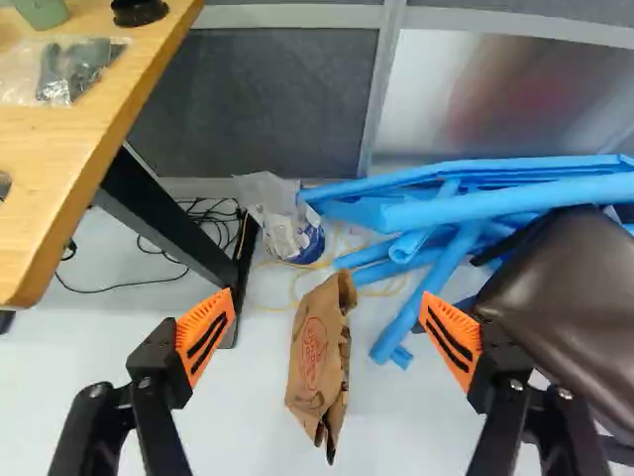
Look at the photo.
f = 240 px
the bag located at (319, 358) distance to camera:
608 mm.
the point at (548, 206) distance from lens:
529 mm.
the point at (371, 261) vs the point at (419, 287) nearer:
The point at (419, 287).
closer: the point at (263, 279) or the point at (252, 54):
The point at (252, 54).
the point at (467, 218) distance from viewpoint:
542 mm.
